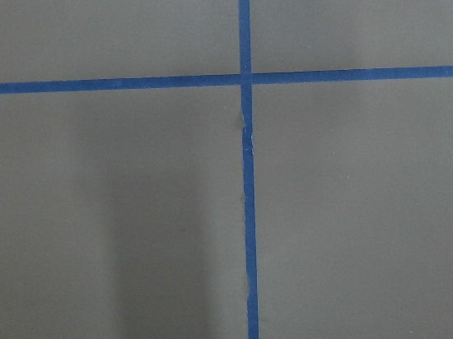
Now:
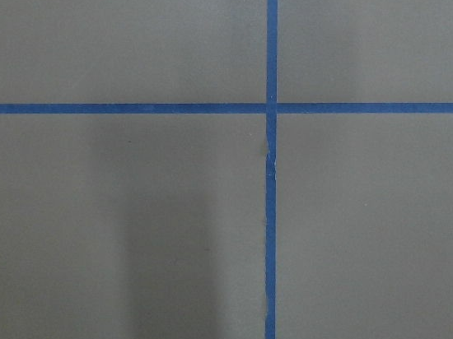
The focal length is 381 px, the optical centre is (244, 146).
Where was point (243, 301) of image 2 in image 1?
[223, 281]
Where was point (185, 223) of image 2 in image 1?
[160, 203]
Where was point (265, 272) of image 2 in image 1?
[245, 251]
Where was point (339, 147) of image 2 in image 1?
[319, 118]
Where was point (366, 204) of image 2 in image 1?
[348, 176]
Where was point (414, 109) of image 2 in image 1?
[397, 74]
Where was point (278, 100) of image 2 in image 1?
[253, 70]
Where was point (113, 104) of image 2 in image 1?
[79, 81]
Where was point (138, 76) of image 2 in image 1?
[105, 50]
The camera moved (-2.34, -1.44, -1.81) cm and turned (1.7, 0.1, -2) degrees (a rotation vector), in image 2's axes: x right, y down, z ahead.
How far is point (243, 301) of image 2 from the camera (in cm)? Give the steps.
Same point in image 1: (223, 281)
Lens distortion: small
Without the rotation = (223, 281) rotated by (-1.7, -0.1, 2) degrees = (217, 293)
Shift in x = 217 - 243 = -26 px
Pixels from centre = 217 - 244 = -27 px
Depth = (focal length · move right - pixels from centre · move ahead) / shift = (381 · (-2.34) - (-27) · (-1.81)) / (-26) = (-891.54 - 48.87) / (-26) = -940.41 / (-26) = 36.2 cm
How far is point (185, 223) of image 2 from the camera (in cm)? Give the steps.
Same point in image 1: (160, 203)
Lens distortion: small
Without the rotation = (160, 203) rotated by (-1.7, -0.1, 2) degrees = (157, 212)
Shift in x = 157 - 185 = -28 px
Pixels from centre = 157 - 244 = -87 px
Depth = (focal length · move right - pixels from centre · move ahead) / shift = (381 · (-2.34) - (-87) · (-1.81)) / (-28) = (-891.54 - 157.47) / (-28) = -1049.01 / (-28) = 37.5 cm
